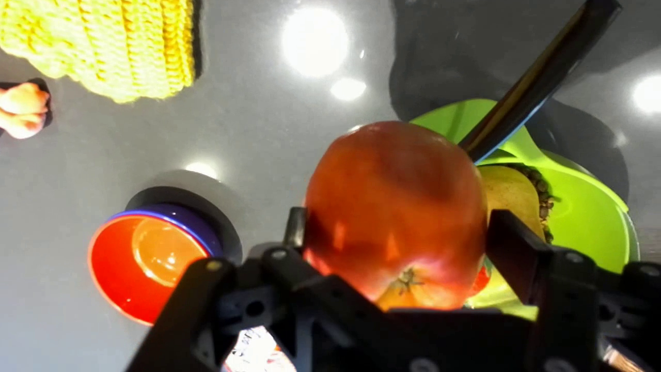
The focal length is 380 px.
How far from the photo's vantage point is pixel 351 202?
13.9 cm

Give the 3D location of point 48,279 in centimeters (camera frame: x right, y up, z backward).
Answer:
(-38.1, -12.6, -51.2)

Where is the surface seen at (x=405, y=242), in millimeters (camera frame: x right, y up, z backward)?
(26, -20, -131)

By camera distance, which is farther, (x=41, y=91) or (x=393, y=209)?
(x=41, y=91)

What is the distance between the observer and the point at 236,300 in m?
0.108

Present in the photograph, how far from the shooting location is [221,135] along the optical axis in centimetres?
36.1

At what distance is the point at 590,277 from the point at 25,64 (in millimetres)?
460

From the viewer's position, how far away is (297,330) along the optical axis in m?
0.099

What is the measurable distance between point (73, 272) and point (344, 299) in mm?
536

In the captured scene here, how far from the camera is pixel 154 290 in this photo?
1.425ft

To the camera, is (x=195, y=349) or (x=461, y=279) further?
(x=461, y=279)

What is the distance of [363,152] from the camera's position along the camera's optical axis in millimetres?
146

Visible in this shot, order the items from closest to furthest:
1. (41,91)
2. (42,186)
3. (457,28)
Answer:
(457,28) → (41,91) → (42,186)

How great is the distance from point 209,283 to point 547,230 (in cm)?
32.3

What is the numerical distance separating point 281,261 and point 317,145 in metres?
0.245

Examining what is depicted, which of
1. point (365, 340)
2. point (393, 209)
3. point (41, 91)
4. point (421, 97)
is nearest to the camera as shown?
point (365, 340)

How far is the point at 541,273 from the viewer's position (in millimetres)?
126

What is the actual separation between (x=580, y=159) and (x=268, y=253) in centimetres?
30.9

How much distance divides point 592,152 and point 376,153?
0.264m

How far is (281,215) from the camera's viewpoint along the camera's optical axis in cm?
39.7

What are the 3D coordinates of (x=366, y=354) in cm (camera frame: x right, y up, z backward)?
(0.7, -3.3, -7.4)

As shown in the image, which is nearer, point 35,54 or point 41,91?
point 35,54

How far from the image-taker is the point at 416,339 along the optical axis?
7.5 centimetres
